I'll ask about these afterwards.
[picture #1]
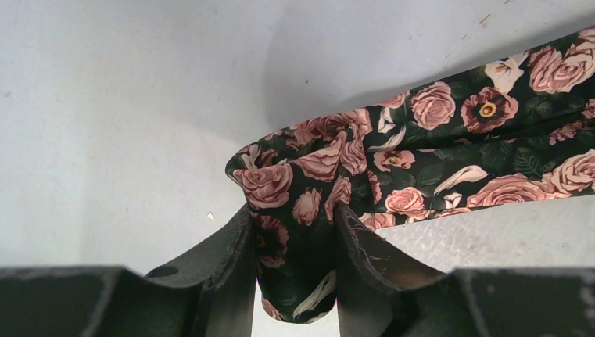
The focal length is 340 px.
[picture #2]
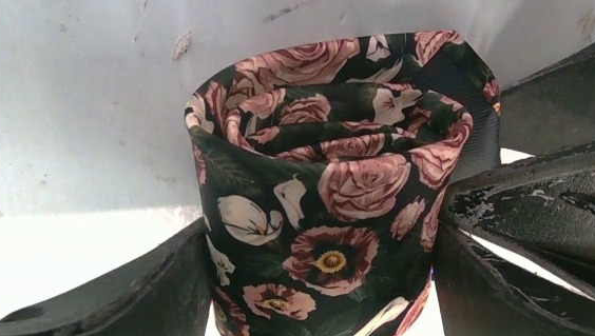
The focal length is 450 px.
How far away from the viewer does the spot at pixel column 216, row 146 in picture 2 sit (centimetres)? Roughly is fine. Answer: around 10 cm
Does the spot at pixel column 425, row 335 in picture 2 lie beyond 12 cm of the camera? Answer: yes
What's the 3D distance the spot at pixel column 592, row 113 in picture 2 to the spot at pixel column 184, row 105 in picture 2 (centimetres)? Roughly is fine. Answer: around 14 cm
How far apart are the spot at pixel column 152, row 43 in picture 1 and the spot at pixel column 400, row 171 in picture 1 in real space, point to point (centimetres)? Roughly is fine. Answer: around 13 cm
